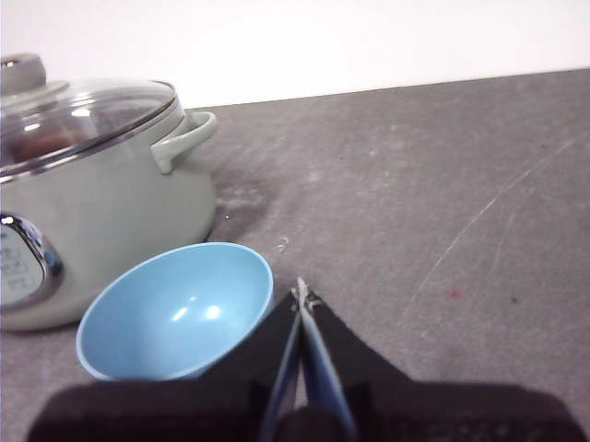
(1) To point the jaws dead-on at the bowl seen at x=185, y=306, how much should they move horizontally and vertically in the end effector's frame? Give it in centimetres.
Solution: Aligning the claw with the bowl seen at x=185, y=306 in the gripper's frame takes 8.4 centimetres to the left and 9.5 centimetres down.
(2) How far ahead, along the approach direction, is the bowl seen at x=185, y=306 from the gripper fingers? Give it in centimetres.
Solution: For the fingertips to be even with the bowl seen at x=185, y=306, the arm must advance 14.4 centimetres.
